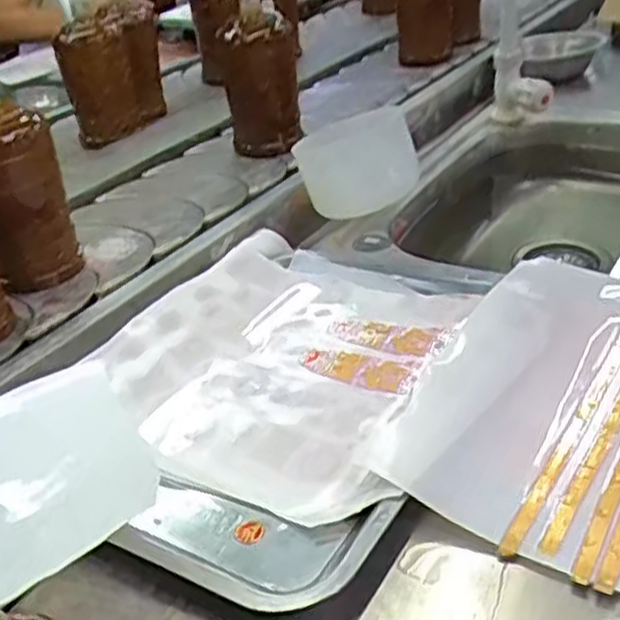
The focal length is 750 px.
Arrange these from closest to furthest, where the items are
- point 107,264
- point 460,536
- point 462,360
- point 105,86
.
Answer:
1. point 460,536
2. point 462,360
3. point 107,264
4. point 105,86

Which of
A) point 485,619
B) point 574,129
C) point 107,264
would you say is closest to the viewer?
point 485,619

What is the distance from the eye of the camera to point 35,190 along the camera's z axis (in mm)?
686

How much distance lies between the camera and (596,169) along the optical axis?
3.930 feet

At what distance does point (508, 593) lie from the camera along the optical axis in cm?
39.0

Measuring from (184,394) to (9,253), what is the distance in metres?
0.249

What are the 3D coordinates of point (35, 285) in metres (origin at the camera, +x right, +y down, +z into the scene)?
(-0.268, -0.024, 0.730)

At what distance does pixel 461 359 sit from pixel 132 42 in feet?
2.658

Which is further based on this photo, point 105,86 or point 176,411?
point 105,86

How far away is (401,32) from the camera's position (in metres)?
1.486

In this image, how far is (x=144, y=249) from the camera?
76.7 cm

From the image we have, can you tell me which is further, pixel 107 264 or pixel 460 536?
pixel 107 264

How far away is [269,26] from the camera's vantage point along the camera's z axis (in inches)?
36.66

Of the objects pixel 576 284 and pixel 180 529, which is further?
pixel 576 284

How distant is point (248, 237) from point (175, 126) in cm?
46.4

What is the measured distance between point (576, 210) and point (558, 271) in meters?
0.397

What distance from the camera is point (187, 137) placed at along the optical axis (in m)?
1.078

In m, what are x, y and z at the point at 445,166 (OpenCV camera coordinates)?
(0.207, -0.218, 1.144)

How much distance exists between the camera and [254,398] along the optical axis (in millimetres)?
560

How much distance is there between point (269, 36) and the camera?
0.929m

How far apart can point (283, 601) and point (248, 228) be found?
483 mm

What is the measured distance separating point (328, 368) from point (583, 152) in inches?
32.37

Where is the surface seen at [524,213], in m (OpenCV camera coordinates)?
(0.299, -0.135, 1.048)
